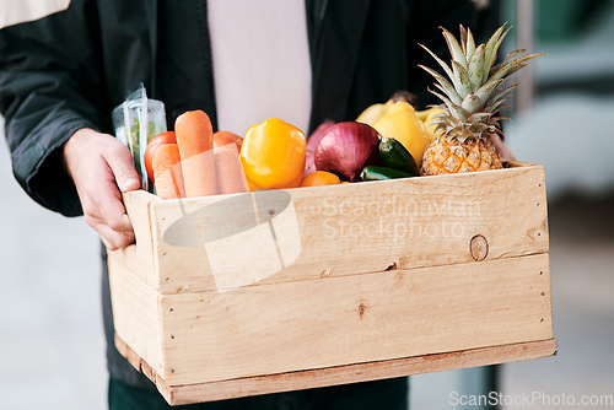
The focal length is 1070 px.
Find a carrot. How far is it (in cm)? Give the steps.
Pixel: (197, 152)
Endpoints: (190, 111), (202, 195)
Apparent span = √((202 − 190)² + (195 − 111)²) = 85 px
True span ≈ 10.1 cm
Depth = focal length × true span / apparent span = 1070 × 10.1 / 85 = 127.1 cm
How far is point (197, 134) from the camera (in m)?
1.284
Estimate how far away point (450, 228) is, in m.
1.286
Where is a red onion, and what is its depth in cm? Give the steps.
Pixel: (345, 149)
Endpoints: (316, 167), (375, 130)
Apparent span = √((375 − 316)² + (167 − 130)²) = 70 px
True span ≈ 8.7 cm
Depth = focal length × true span / apparent span = 1070 × 8.7 / 70 = 133.0 cm
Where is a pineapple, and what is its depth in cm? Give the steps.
Pixel: (469, 104)
Endpoints: (453, 172), (502, 25)
Apparent span = √((502 − 453)² + (172 − 25)²) = 155 px
True span ≈ 19.9 cm
Depth = focal length × true span / apparent span = 1070 × 19.9 / 155 = 137.4 cm
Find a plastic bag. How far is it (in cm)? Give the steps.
Pixel: (139, 127)
Endpoints: (140, 84), (141, 187)
Apparent span = √((141 − 140)² + (187 − 84)²) = 103 px
True span ≈ 13.2 cm
Depth = focal length × true span / apparent span = 1070 × 13.2 / 103 = 137.1 cm
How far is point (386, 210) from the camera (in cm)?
125.8
